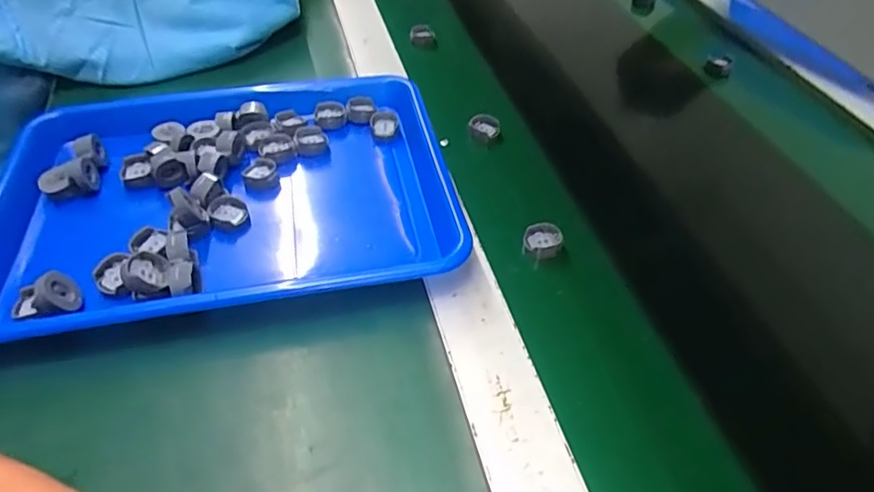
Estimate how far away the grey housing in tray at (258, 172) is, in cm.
46.4
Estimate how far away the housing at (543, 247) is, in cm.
43.4
